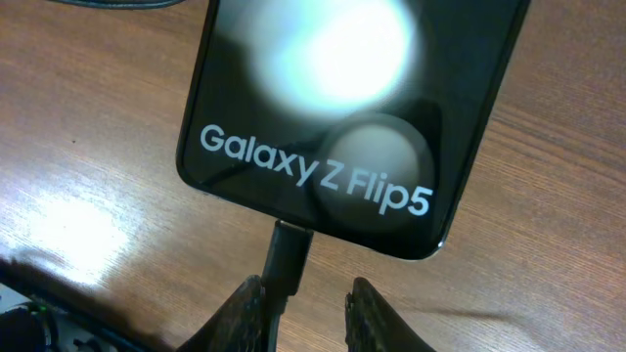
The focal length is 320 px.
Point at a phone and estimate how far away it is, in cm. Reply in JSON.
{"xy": [344, 87], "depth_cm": 7.5}
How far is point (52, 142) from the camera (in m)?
0.368
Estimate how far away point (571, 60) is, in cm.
28.9
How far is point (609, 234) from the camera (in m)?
0.273
